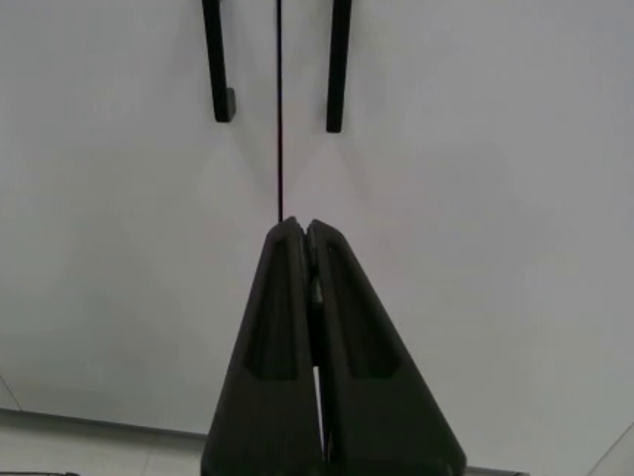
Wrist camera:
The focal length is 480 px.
How far is pixel column 195, row 57 from where the picture was taken?
Answer: Approximately 12.2in
Where along the depth axis is pixel column 12, row 347, counting from the camera?
Answer: Approximately 21.2in
Is pixel column 602, row 300 out past 7in from the camera?
Answer: Yes
